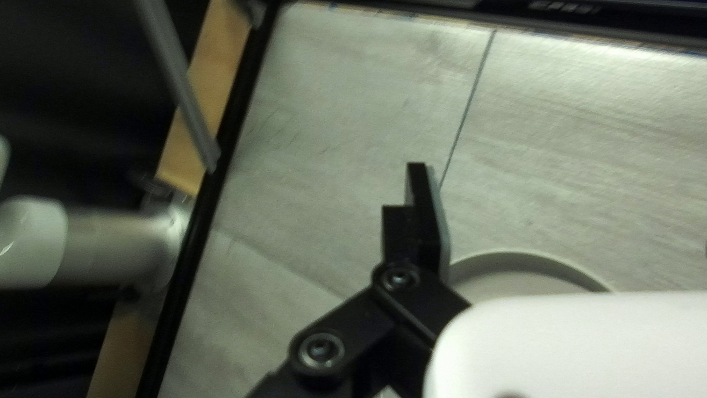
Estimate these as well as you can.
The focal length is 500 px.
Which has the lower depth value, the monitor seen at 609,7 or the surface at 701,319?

The surface at 701,319

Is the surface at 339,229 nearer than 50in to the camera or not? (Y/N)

Y

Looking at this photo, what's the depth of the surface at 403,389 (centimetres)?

Approximately 11.0cm

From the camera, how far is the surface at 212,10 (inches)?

Approximately 28.9in

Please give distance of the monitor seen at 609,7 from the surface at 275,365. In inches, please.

Approximately 19.6in

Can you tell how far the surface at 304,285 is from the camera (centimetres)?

Approximately 57.9cm

